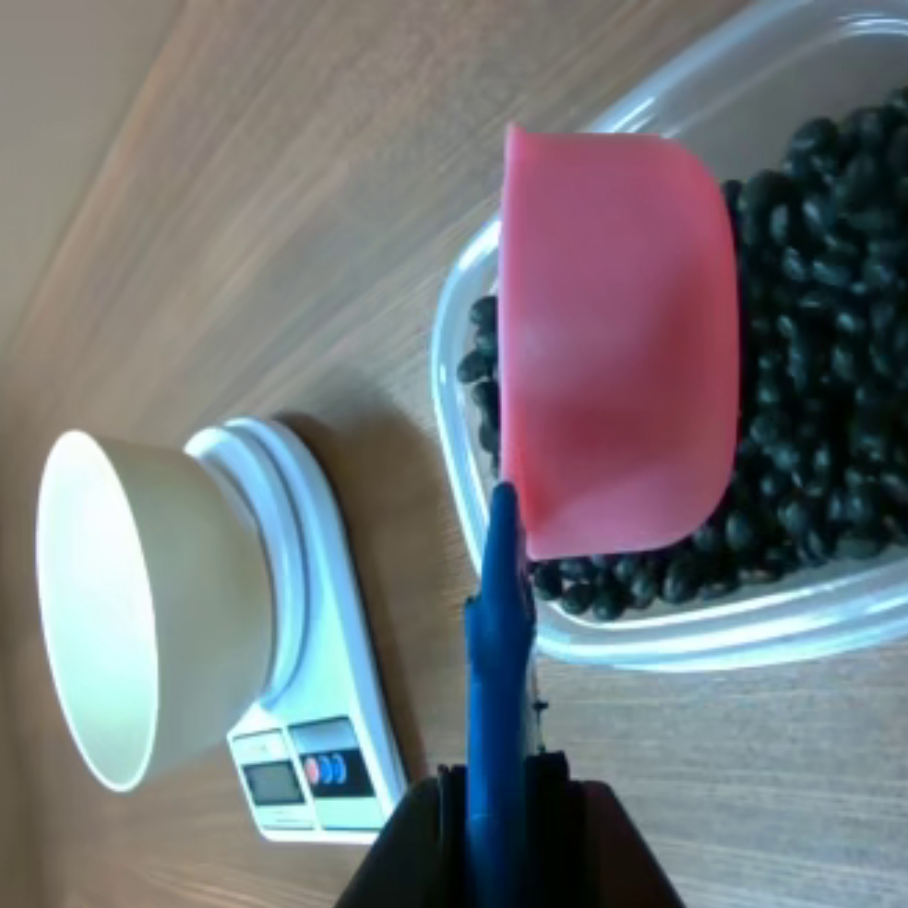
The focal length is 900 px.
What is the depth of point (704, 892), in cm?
29.1
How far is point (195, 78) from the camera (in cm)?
51.5
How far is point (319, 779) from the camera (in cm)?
44.0
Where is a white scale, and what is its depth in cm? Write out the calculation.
Pixel: (314, 748)
Edge pixels: (232, 420), (336, 840)
Size in the image = √((336 - 232)² + (840 - 420)²) = 433 px
Actual size ≈ 21.2 cm
Distance = focal length · actual size / size in the image = 900 · 21.2 / 433 = 44.1 cm
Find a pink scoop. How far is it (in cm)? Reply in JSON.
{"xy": [621, 316], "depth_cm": 12.8}
